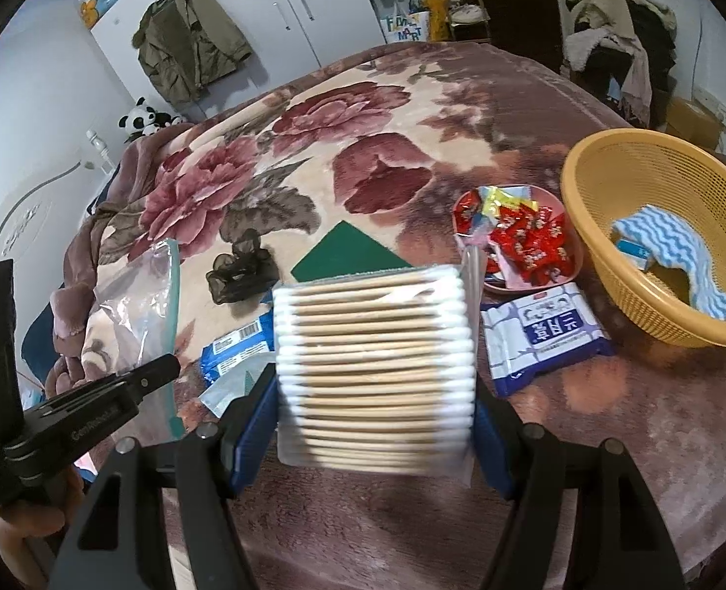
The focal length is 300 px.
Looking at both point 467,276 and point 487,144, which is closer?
point 467,276

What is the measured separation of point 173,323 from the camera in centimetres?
19.0

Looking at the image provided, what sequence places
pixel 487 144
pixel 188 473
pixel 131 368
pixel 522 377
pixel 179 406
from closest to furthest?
pixel 188 473 → pixel 131 368 → pixel 522 377 → pixel 179 406 → pixel 487 144

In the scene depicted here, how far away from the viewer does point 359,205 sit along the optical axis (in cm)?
43.4

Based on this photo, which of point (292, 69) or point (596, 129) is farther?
point (292, 69)

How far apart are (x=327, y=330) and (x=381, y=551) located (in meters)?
0.21

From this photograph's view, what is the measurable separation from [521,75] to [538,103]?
20.0cm

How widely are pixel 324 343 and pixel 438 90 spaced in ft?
2.38

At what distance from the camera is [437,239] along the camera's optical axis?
33.1 centimetres

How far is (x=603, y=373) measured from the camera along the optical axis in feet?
0.65

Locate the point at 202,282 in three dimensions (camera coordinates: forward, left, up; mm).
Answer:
(478, 282, 22)

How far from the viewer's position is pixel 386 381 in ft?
0.31

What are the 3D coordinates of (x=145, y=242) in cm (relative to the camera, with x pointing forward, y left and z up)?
(71.3, 64.3, 15.7)

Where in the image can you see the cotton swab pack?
(375, 368)

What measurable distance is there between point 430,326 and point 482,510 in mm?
181

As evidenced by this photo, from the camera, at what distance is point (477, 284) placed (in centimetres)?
9.7

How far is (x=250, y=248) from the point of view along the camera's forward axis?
1.272 ft

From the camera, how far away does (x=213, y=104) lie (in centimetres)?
142.3

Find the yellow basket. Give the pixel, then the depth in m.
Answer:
[611, 182], 0.240 m
